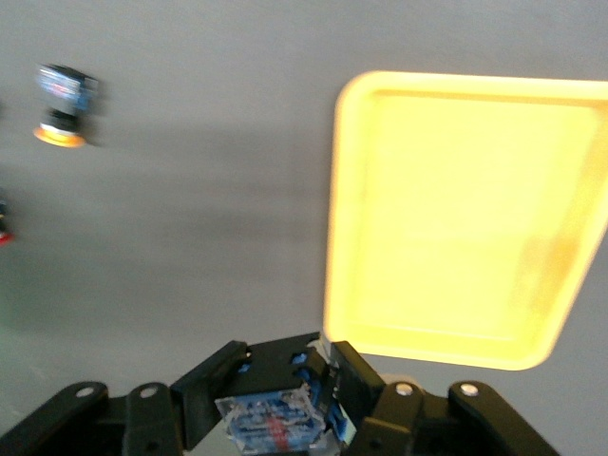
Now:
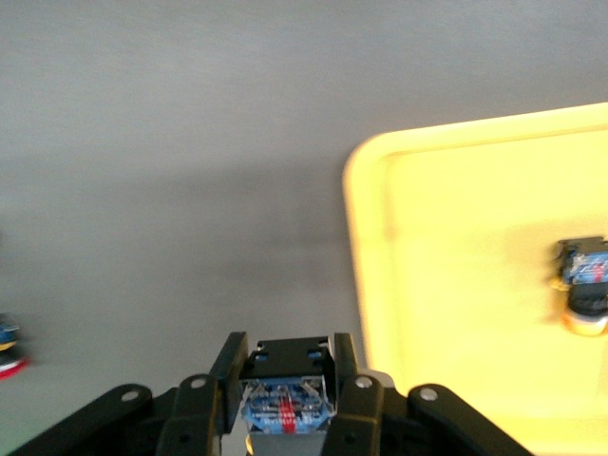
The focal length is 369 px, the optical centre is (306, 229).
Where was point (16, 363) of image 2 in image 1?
[2, 235]
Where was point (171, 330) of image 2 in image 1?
[160, 223]
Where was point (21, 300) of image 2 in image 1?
[18, 176]
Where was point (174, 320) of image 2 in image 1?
[164, 214]
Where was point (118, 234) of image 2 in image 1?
[126, 125]
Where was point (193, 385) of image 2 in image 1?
on the gripper
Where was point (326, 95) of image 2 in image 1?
[336, 31]
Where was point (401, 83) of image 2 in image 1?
[399, 33]
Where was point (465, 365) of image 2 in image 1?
[405, 285]
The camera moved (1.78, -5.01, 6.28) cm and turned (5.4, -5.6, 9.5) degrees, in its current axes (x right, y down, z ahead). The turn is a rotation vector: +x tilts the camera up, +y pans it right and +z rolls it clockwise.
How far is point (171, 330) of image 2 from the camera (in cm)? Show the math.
In image 1: (160, 223)
Lens distortion: small
Corrected for the turn = (160, 223) rotated by (-5.4, 5.6, -9.5) degrees = (203, 278)
Parallax in y = 278 − 330 = -52 px
Pixels from centre = 278 − 229 = 49 px
Depth = (focal length × move down − pixels from centre × move ahead) ÷ parallax = (369 × (-5.01) − 49 × 6.28) ÷ (-52) = (-1848.69 − 307.72) ÷ (-52) = -2156.41 ÷ (-52) = 41.5 cm
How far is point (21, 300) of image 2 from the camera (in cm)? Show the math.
In image 1: (18, 176)
Lens distortion: small
Corrected for the turn = (18, 176) rotated by (-5.4, 5.6, -9.5) degrees = (71, 255)
Parallax in x = 71 − 21 = 50 px
Pixels from centre = 71 − 306 = -235 px
Depth = (focal length × move right − pixels from centre × move ahead) ÷ parallax = (369 × 1.78 − (-235) × 6.28) ÷ 50 = (656.82 − (-1475.8)) ÷ 50 = 2132.62 ÷ 50 = 42.7 cm
